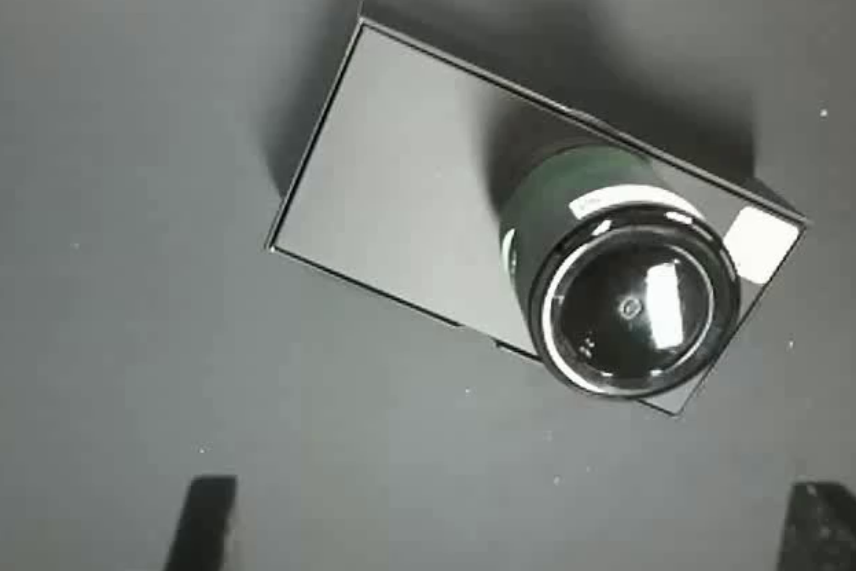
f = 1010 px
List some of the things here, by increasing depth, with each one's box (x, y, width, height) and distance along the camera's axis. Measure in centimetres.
1. dark green jar: [499, 144, 240, 255], 30.4 cm
2. black rectangular box: [267, 11, 538, 351], 41.4 cm

